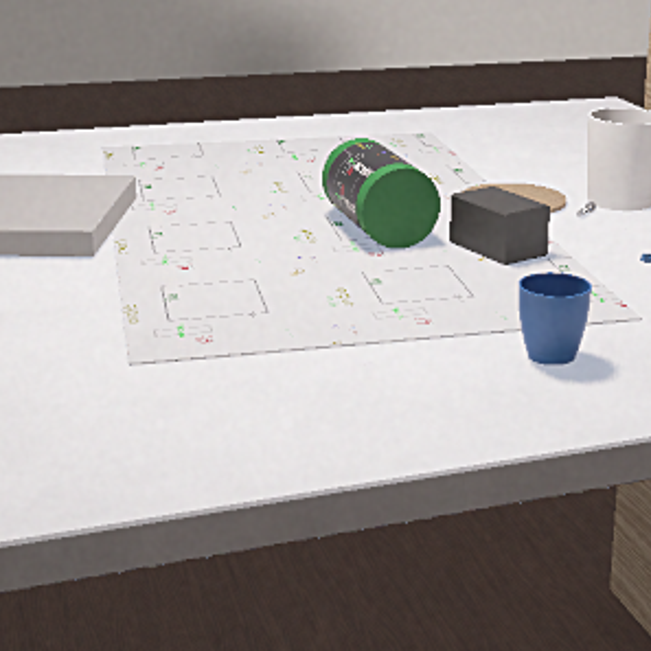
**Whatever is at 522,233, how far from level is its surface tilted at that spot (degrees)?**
90 deg

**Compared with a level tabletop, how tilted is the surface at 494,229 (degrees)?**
90 deg

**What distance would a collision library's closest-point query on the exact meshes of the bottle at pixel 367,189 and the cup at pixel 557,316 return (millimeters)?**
213 millimetres

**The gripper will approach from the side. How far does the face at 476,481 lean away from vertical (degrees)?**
1 deg

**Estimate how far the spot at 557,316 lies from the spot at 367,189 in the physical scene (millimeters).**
264 millimetres

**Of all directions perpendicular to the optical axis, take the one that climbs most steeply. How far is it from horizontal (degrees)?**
68 deg

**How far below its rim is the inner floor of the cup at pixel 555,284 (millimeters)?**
41 millimetres

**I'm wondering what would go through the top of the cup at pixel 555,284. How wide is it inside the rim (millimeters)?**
45 millimetres

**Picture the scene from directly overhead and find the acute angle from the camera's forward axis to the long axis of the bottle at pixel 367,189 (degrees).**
17 deg

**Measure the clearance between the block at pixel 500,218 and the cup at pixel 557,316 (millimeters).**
152 millimetres

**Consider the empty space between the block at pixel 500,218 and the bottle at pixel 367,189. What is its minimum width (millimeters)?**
9 millimetres

